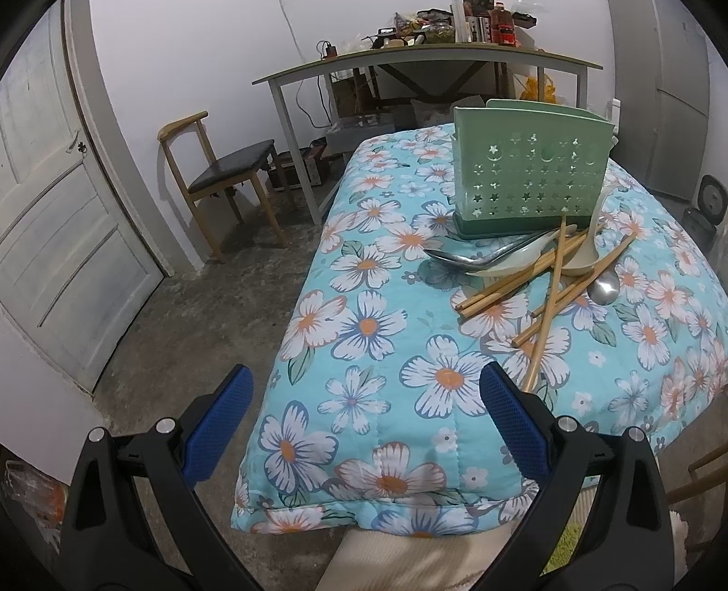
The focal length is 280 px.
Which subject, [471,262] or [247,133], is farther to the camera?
[247,133]

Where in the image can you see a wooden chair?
(222, 180)

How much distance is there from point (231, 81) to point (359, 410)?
179.1 cm

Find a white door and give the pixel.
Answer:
(51, 217)

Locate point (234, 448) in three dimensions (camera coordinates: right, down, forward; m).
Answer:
(-0.356, 0.423, 0.640)

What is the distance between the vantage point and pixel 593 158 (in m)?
0.20

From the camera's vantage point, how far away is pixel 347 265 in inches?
11.30

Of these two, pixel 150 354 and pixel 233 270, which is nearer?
pixel 150 354

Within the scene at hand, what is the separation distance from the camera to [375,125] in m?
1.04

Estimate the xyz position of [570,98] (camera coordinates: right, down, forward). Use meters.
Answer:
(1.504, -1.427, 1.256)

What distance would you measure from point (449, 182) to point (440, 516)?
1.305 feet

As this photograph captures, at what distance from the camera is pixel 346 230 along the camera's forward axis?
13.03 inches

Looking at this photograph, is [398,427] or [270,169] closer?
[398,427]

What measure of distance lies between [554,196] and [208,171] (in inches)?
52.09

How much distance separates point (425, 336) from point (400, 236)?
0.428 ft

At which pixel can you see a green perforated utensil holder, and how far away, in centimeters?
(530,180), 23.5 centimeters

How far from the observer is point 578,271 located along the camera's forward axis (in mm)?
206

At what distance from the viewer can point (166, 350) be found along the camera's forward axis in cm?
92.7

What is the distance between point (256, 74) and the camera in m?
1.31

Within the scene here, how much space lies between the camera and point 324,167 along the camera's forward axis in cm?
162.9
